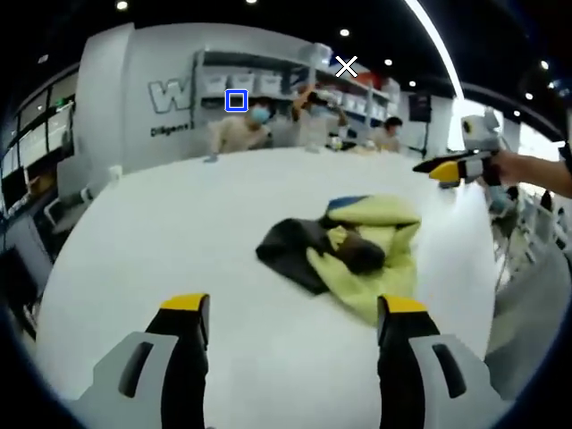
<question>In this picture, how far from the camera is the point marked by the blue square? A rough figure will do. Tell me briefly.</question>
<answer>226 centimeters from the camera.</answer>
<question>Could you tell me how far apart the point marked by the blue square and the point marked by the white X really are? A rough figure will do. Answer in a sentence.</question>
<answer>I'd say 253 centimeters.</answer>
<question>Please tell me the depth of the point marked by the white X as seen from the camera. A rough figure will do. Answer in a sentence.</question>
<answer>I'd say 296 centimeters.</answer>
